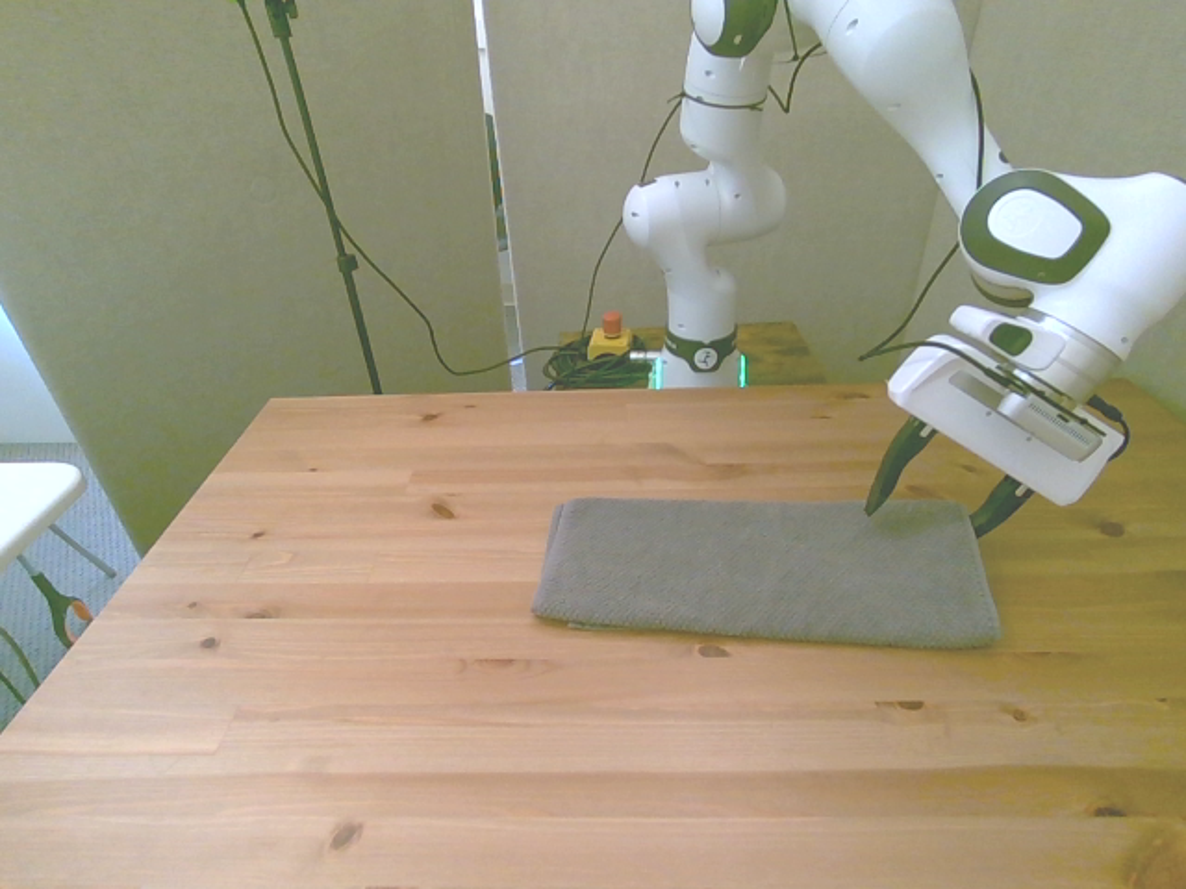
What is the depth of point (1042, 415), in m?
0.633
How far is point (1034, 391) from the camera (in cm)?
61.2
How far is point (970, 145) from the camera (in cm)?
72.4
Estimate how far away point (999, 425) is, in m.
0.635
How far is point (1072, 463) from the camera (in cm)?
64.2
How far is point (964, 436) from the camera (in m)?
0.642
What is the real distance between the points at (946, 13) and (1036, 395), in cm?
34.9
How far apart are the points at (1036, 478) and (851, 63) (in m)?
0.422
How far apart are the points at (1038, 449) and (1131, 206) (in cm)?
20.4
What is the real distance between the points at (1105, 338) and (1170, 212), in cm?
10.1
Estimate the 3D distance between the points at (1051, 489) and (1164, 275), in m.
0.195
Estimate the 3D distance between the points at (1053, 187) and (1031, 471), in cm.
23.8
